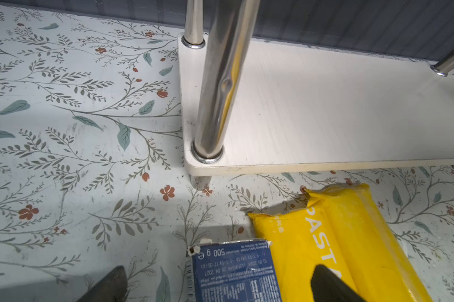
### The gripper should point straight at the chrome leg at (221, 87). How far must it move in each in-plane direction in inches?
0.1 in to the right and 3.1 in up

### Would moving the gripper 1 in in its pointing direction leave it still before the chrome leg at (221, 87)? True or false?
True

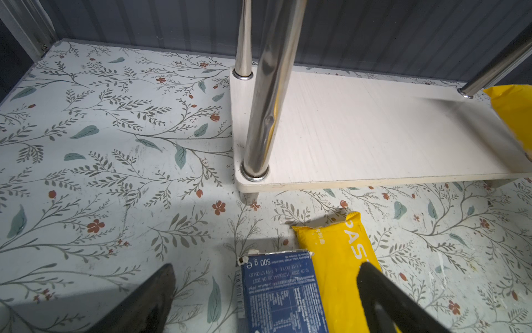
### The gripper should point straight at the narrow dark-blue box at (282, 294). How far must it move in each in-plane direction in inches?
0.6 in to the right and 3.2 in down

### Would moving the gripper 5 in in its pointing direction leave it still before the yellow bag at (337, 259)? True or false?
False

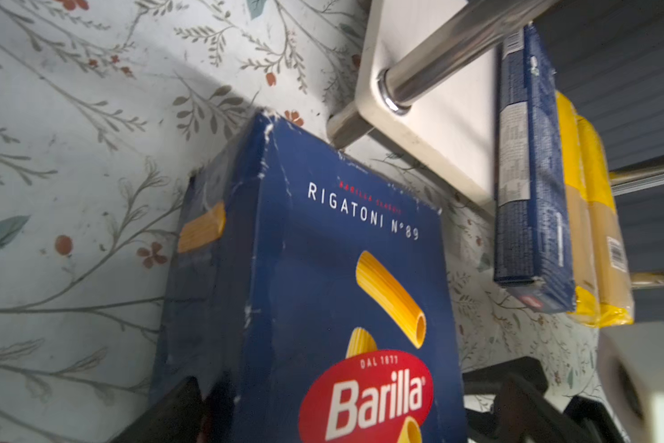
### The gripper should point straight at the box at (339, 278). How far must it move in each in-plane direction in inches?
0.2 in to the left and 0.8 in up

